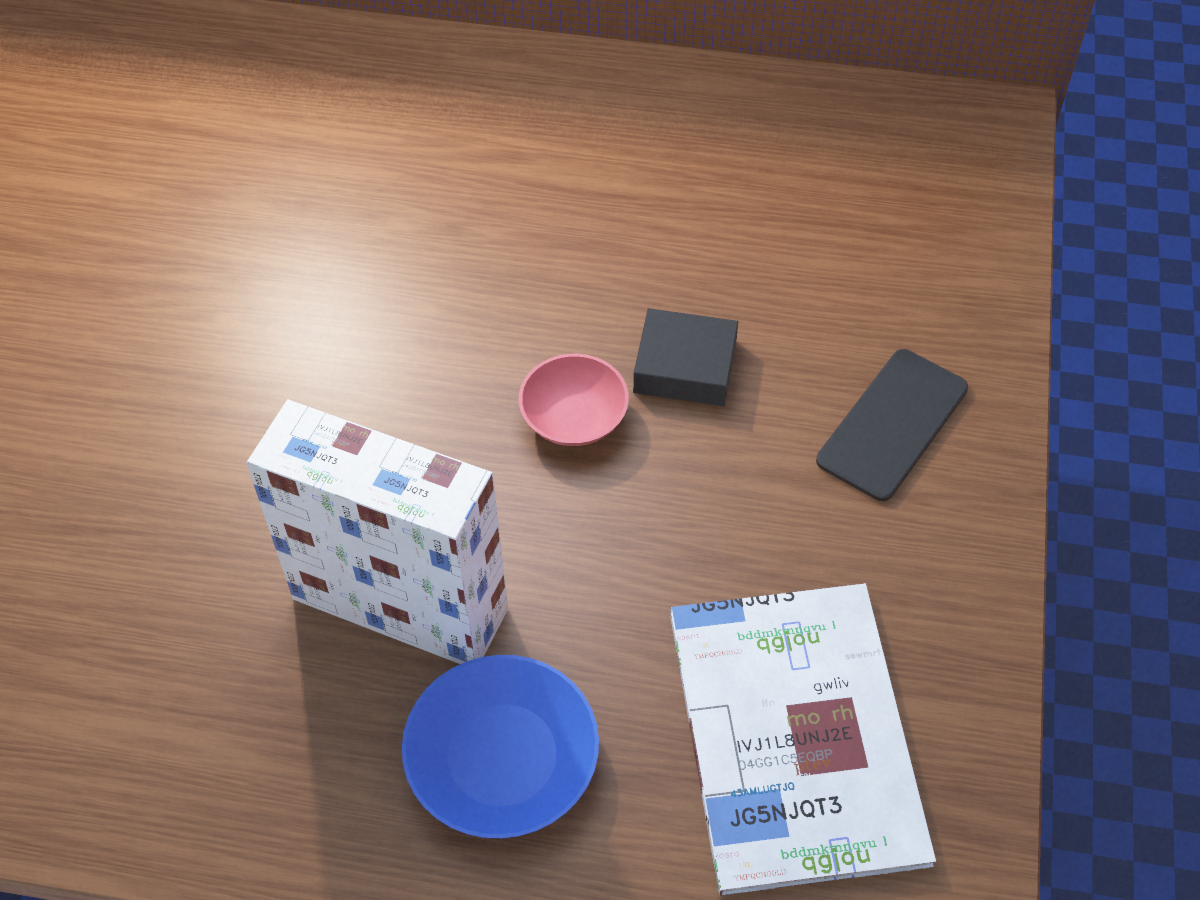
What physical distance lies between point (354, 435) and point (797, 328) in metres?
0.47

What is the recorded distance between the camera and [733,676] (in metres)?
1.26

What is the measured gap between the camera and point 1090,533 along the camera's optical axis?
2.14 m

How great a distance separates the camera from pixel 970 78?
5.352 feet

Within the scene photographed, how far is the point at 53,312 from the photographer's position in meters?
1.48

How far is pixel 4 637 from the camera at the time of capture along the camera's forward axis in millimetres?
1293

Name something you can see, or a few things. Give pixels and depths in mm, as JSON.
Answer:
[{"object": "bowl", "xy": [573, 399], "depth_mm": 1412}, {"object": "book", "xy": [798, 740], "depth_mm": 1226}]

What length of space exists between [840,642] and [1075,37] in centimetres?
67.6

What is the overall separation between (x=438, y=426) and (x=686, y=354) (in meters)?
0.22

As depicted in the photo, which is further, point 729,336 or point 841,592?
point 729,336

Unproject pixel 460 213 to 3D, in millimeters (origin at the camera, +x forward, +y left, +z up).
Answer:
(1538, 131, 222)

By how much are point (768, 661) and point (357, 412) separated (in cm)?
41.9

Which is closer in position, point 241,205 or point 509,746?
point 509,746

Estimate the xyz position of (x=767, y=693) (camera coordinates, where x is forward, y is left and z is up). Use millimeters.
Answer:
(1248, -128, -186)

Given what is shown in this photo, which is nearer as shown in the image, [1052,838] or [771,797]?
[771,797]

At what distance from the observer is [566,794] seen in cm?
119.8

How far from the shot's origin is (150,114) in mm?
1613

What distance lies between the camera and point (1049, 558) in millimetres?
2117
